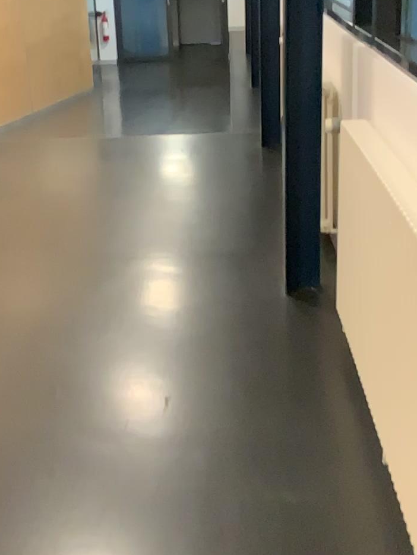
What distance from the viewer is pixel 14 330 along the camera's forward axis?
152 inches

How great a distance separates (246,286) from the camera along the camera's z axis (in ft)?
14.0

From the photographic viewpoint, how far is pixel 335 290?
3491mm

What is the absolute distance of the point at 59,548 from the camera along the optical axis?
2444 millimetres

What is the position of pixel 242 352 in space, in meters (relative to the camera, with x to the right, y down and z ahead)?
(0.13, 0.29, 3.61)

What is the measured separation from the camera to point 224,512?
258cm

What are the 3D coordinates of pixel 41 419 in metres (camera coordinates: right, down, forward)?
(-0.56, 0.47, 3.13)

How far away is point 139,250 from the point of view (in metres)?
4.79

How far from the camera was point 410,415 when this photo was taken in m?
2.21

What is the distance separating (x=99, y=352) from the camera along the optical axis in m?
3.63

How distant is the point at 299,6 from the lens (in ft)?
12.1
